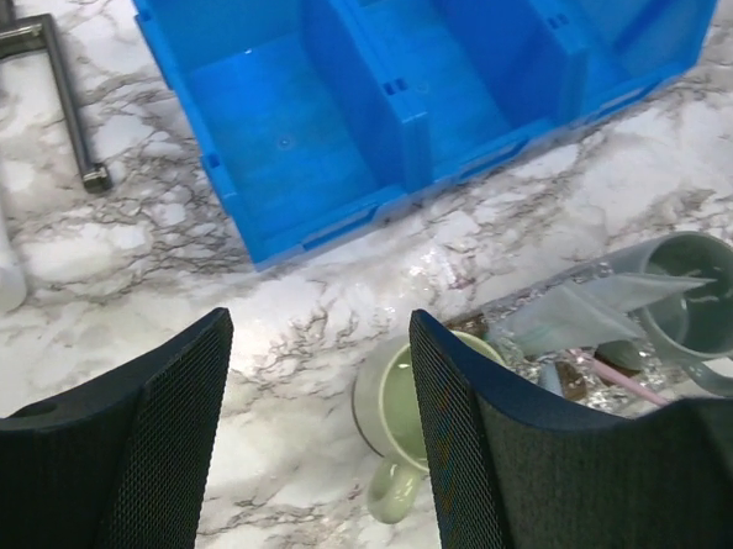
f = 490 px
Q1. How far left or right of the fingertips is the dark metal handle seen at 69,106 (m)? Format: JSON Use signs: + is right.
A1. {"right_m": -0.244}

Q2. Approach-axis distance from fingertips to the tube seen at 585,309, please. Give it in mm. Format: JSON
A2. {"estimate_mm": 64}

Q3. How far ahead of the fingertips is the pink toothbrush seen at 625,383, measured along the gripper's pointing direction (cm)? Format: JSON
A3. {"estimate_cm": 6.1}

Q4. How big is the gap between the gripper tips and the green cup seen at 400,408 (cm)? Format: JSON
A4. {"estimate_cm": 25.9}

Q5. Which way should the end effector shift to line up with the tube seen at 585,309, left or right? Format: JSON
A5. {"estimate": "right"}

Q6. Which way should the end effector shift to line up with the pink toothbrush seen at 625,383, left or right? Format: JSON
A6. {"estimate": "right"}

